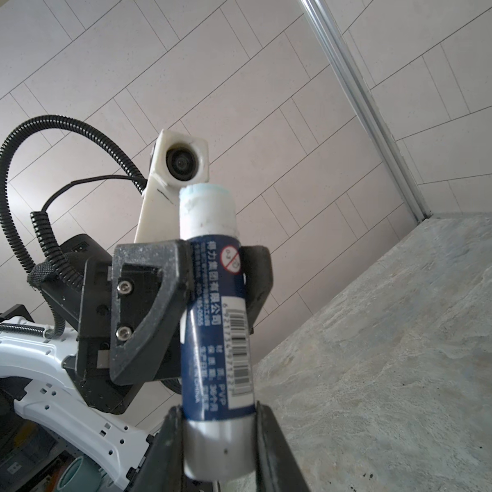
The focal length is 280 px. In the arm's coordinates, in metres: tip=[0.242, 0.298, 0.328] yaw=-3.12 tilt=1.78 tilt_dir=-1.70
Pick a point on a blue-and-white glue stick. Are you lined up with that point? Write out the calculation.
Blue-and-white glue stick: pixel (218, 404)
Where the gripper would land if lowered vertically: (219, 423)
Gap right in the image ≈ 0.008 m
Gap up in the image ≈ -0.007 m (measured parallel to the ground, though from here the point appears above the landing spot)
Image right, in the arm's axes = (cos(yaw), sin(yaw)) = (cos(-3.12), sin(-3.12)) = (-1.000, -0.022)
Image up, in the arm's axes = (-sin(yaw), cos(yaw)) = (0.022, -1.000)
Move = gap right × image right + gap up × image up = 0.008 × (-1.000, -0.022) + (-0.007) × (0.022, -1.000) = (-0.008, 0.007) m
Target = tip + move = (0.242, 0.298) + (-0.008, 0.007) = (0.234, 0.305) m
Distance to move = √((-0.008)² + 0.007²) = 0.011 m
Lined up (within 0.02 m)? 0.011 < 0.02, so yes
